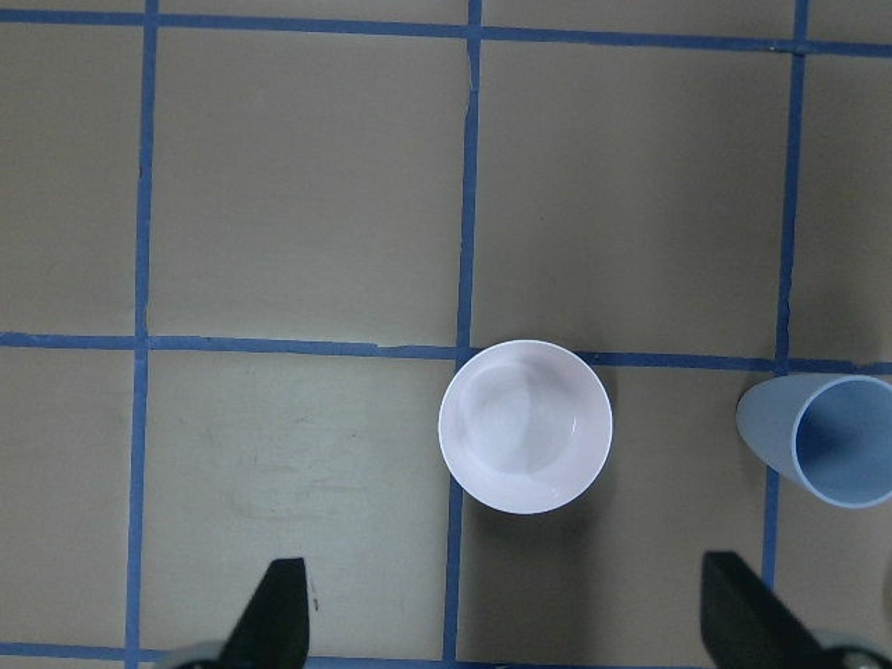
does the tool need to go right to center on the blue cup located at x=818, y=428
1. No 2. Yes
2
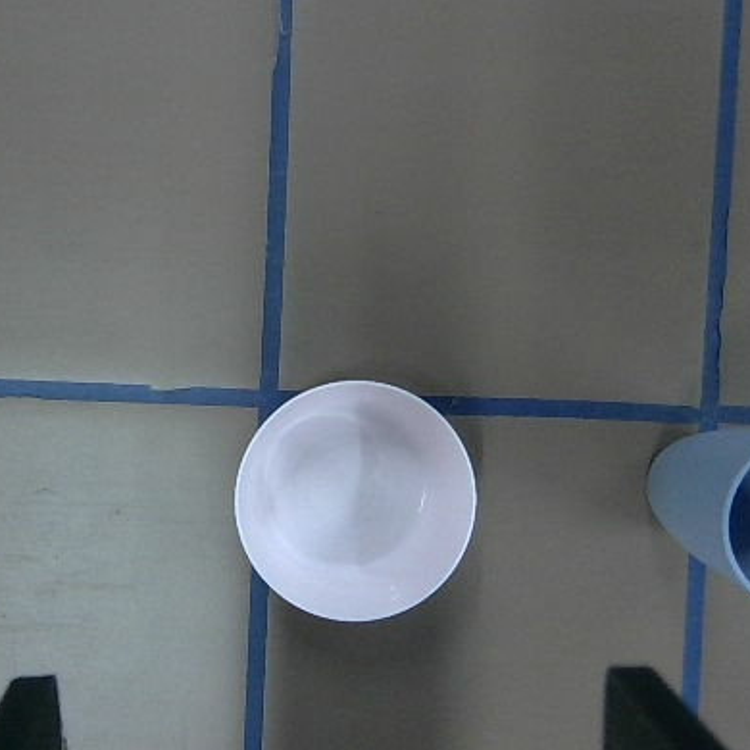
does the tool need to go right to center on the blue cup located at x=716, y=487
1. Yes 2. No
1
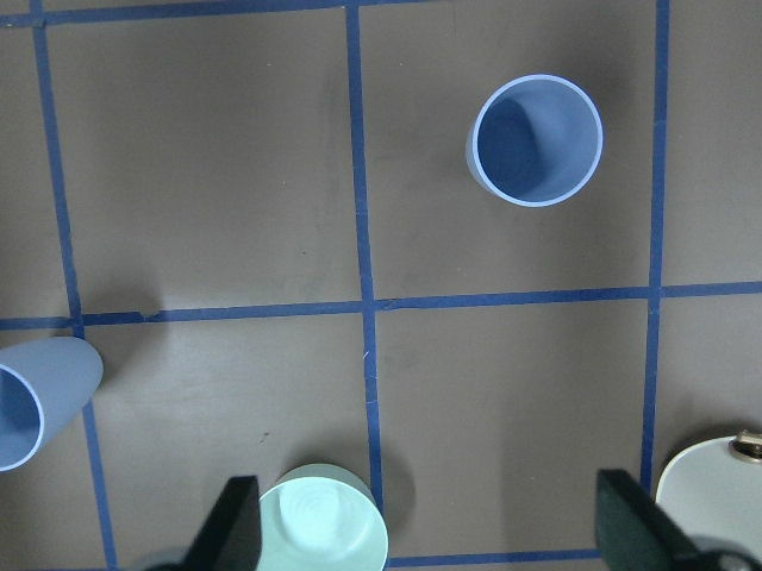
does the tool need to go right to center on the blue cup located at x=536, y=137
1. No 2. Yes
2
